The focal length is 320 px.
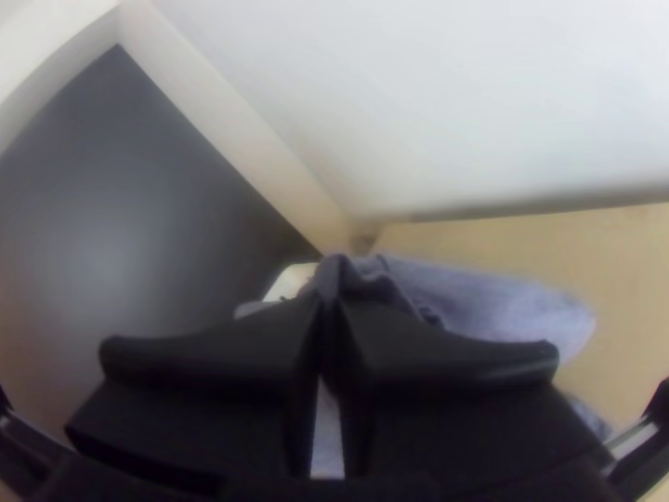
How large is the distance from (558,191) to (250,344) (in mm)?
688

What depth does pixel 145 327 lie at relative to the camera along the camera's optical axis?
50.97 inches

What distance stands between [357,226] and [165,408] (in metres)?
1.181

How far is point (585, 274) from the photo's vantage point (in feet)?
1.157

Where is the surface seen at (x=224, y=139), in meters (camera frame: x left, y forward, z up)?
(0.492, 1.297, 0.484)

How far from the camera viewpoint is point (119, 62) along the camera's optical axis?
3.641 feet

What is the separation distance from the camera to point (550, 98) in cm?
39.6

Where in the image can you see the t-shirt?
(479, 297)

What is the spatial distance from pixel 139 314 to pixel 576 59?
1711mm

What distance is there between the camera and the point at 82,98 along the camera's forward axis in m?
1.032

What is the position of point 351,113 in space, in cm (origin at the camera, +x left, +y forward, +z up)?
(-4.2, 72.4, 33.1)

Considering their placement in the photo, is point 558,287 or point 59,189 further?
point 59,189

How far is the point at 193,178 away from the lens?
55.01 inches

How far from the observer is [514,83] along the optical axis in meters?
0.419

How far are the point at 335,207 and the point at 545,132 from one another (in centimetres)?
82.8

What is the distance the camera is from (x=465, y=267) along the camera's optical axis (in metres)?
0.552

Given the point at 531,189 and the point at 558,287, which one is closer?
the point at 558,287

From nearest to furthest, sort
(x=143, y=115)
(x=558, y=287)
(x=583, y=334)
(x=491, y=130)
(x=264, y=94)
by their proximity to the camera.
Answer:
(x=583, y=334), (x=558, y=287), (x=491, y=130), (x=264, y=94), (x=143, y=115)
